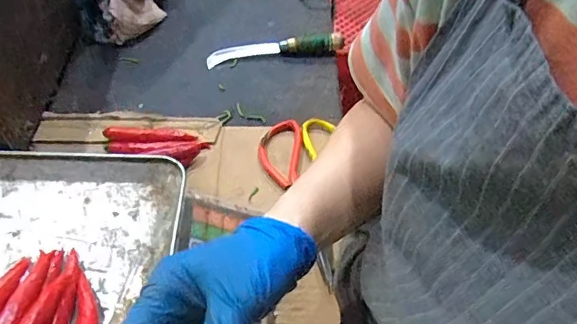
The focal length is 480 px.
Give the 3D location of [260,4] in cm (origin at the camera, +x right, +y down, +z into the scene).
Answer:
(-4.7, -26.8, 81.3)

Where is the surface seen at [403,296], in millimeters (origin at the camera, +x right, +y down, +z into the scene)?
(70, 82, 291)

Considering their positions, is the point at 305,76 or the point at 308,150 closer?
the point at 308,150

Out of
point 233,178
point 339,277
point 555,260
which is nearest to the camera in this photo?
point 555,260

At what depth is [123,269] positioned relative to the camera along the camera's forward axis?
0.390 meters

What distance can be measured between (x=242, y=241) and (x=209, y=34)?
1.720 feet

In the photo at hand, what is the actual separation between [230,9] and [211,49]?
4.45 inches

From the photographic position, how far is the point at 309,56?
0.723m

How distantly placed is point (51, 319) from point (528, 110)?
33.5 centimetres

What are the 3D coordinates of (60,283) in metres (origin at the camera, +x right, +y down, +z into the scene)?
(-0.172, 0.091, 0.359)

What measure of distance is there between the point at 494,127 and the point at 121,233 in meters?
0.322

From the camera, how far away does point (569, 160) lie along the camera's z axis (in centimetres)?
17.2

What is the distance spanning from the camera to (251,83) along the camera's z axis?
694mm

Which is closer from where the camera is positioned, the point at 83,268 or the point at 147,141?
the point at 83,268

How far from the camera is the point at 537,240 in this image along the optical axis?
0.216 meters

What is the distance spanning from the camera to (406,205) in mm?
289

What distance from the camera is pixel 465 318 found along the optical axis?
0.816 feet

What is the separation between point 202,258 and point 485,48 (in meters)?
0.193

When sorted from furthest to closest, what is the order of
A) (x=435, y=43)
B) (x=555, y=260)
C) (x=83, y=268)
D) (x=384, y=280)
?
1. (x=83, y=268)
2. (x=384, y=280)
3. (x=435, y=43)
4. (x=555, y=260)

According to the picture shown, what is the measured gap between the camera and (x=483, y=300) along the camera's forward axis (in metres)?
0.241

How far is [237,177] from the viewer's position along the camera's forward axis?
1.881ft

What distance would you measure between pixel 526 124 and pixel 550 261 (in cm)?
7.0
